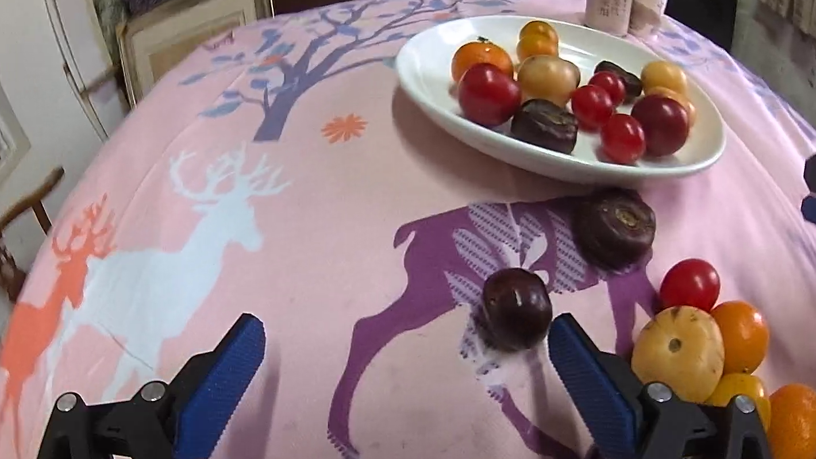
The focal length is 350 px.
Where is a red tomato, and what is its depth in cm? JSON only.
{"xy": [488, 95], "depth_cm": 19.0}
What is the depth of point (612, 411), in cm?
6.5
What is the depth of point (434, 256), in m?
0.165
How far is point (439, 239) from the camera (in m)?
0.171
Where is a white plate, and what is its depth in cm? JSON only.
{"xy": [424, 61], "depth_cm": 25.9}
